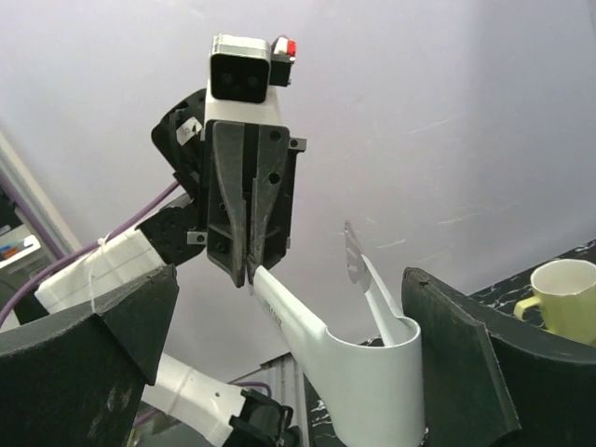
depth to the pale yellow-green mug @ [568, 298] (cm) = 50.1
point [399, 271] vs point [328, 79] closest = point [328, 79]
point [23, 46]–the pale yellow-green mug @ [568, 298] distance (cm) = 90.6
